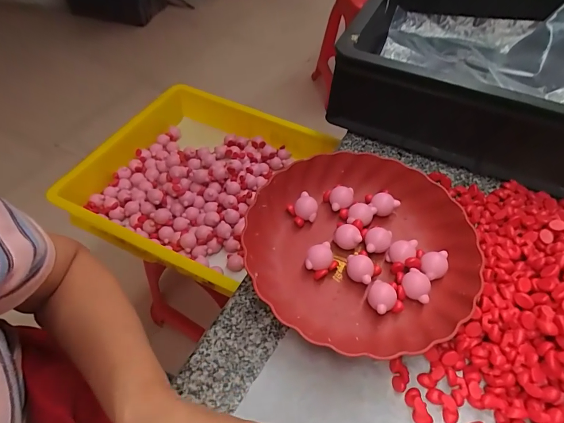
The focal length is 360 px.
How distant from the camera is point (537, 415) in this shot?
30.6 cm

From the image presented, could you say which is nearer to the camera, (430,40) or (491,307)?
(491,307)

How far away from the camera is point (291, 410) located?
31.3 cm

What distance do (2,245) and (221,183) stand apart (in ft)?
1.833

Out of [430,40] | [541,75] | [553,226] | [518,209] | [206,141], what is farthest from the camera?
[206,141]

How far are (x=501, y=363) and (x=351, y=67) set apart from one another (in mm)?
367

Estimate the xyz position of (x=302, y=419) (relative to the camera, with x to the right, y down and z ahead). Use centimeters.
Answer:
(1.7, 18.0, 31.0)

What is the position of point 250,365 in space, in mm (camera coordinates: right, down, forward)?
(-30, 148, 343)

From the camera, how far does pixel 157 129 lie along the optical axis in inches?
33.47

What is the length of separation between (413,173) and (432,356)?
0.214 metres

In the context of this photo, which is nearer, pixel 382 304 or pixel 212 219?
pixel 382 304

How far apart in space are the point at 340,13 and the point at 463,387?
70.28 inches

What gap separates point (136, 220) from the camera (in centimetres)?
70.7

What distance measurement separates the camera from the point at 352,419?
12.53 inches

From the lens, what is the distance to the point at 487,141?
504 millimetres

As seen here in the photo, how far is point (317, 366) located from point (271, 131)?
0.612 meters

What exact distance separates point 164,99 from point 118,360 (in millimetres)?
778

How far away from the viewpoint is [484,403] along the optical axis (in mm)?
322

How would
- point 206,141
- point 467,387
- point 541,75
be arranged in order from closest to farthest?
1. point 467,387
2. point 541,75
3. point 206,141

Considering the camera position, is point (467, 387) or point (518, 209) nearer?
point (467, 387)

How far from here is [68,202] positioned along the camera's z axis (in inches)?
25.26

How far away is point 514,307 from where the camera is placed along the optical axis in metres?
0.345

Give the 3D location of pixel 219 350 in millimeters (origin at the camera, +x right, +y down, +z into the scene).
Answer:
(-62, 136, 351)
